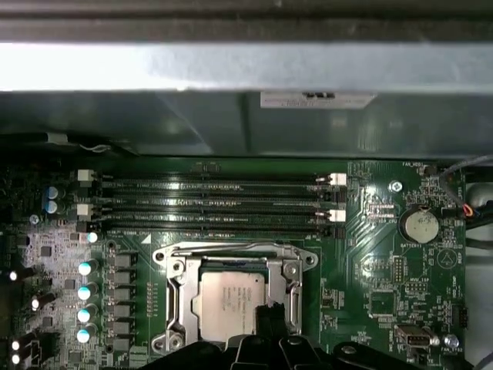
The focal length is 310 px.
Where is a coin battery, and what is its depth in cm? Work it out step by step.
Pixel: (421, 225)
Edge pixels: (399, 225), (438, 225)
Size in pixels = 438 - 399 = 39 px
Real size: about 2.2 cm
Depth = focal length * real size / size in pixels = 310 * 2.2 / 39 = 17.5 cm
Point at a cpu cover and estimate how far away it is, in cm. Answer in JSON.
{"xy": [179, 296], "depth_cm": 18.7}
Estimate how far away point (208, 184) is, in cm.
19.1
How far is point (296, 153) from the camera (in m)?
0.175
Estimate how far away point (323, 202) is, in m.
0.184
